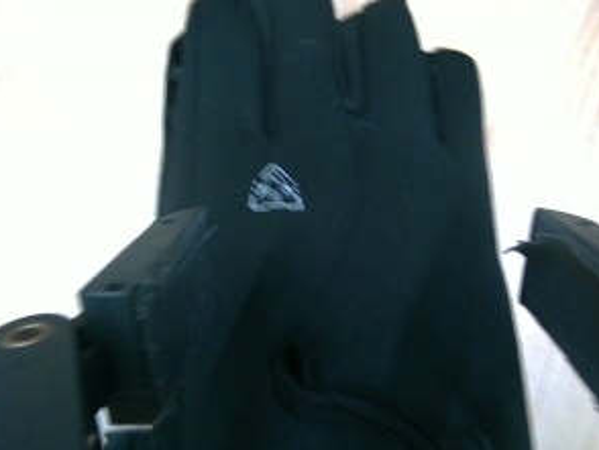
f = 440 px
Q1. For the glove located at 322,149 to reach the location of the small white triangular logo located at 276,192, what distances along the camera's left/right, up/down and forward/back are needed?
A1. Left by 15 mm, down by 15 mm, back by 7 mm.

Q2. Does the small white triangular logo located at 276,192 span more than 30 mm in width? Answer yes or no.
A2. No.

